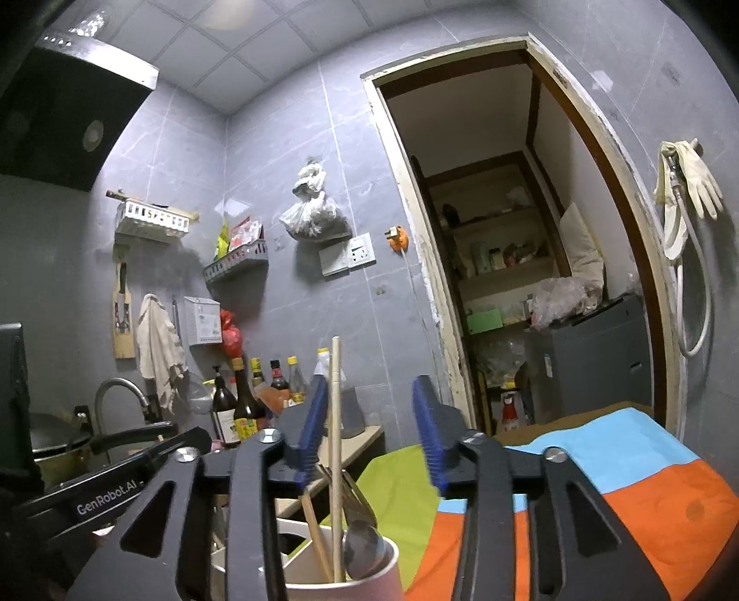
- measured depth of the spot at pixel (x=257, y=171): 40 inches.
- depth of the spot at pixel (x=262, y=525): 2 inches.
- closer: the spot at pixel (x=232, y=186) or the spot at pixel (x=136, y=209): The spot at pixel (x=136, y=209).
